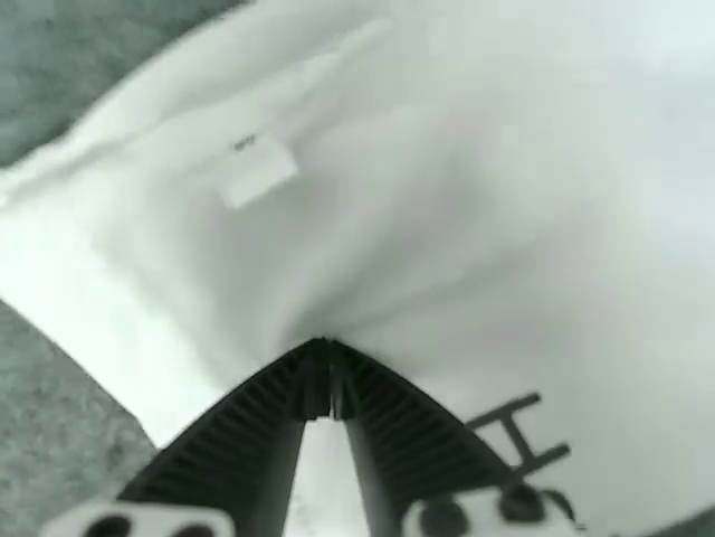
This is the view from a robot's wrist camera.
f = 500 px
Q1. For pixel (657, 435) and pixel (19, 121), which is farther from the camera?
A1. pixel (657, 435)

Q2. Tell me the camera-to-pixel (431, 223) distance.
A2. 0.131 metres

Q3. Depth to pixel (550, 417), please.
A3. 0.141 metres

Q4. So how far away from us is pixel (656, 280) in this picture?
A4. 0.131 metres

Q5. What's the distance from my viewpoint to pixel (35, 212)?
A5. 0.132 metres

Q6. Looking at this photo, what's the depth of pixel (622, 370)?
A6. 0.137 metres

